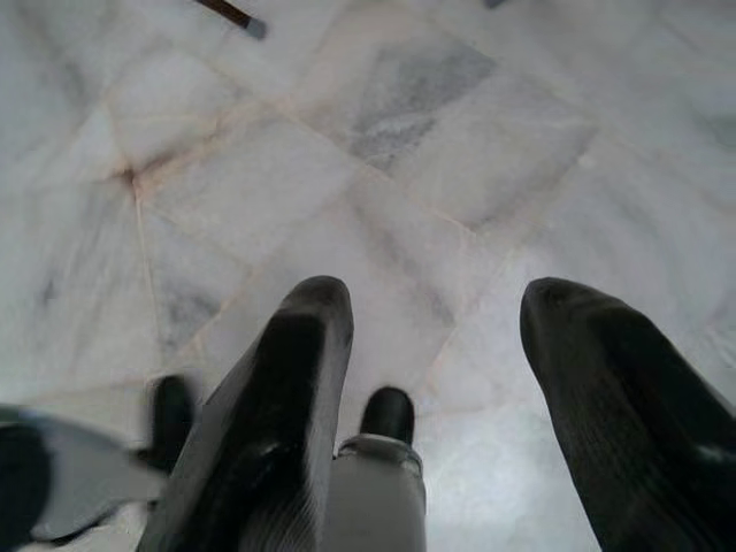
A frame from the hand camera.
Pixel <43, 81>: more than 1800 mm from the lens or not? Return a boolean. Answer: false
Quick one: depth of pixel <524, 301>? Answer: 103 mm
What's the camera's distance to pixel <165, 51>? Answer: 778 mm
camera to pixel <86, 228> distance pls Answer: 713 mm
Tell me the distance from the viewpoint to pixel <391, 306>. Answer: 657 mm
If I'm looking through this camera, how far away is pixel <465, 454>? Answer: 619 mm
